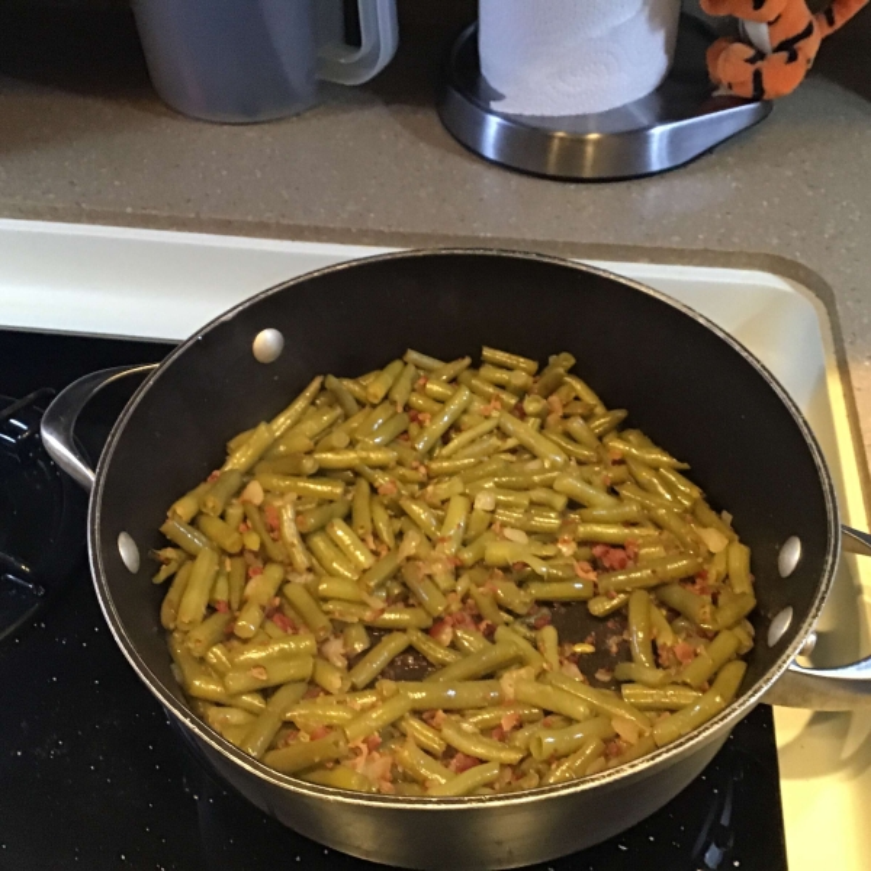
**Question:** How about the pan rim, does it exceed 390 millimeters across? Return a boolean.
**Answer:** false

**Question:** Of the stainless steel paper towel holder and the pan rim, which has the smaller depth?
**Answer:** the pan rim

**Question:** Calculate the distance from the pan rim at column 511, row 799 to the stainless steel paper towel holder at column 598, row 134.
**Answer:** 395 millimeters

